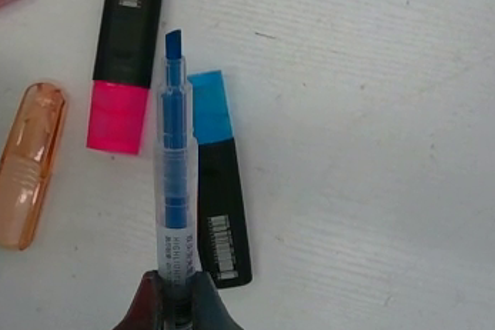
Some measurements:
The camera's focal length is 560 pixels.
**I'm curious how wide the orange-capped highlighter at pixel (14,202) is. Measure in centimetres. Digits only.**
2.4

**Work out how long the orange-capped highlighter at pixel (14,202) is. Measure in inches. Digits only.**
3.3

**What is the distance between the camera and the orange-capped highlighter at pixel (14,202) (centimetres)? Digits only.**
27.7

